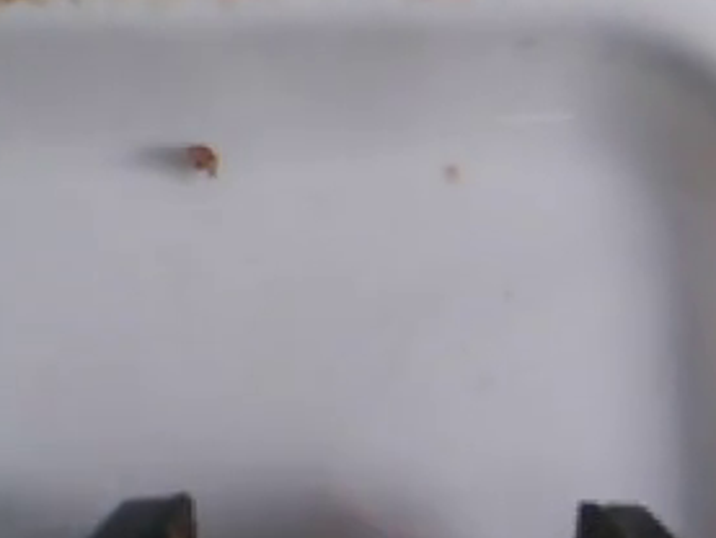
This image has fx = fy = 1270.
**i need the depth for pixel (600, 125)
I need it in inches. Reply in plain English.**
Relative to the camera, pixel (600, 125) sits at a depth of 5.4 inches.

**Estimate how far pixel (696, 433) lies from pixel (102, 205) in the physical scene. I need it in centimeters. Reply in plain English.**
The 3D distance between pixel (102, 205) and pixel (696, 433) comes to 6.8 centimeters.

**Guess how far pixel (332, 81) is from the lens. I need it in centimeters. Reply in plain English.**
Measured from the camera, pixel (332, 81) is 13.4 centimeters away.

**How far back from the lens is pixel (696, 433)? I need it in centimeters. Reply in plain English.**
The camera sees pixel (696, 433) at a depth of 13.7 centimeters.

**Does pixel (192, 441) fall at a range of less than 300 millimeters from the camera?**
yes

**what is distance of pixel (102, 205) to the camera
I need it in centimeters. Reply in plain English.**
In this image, the depth of pixel (102, 205) is roughly 13.4 centimeters.

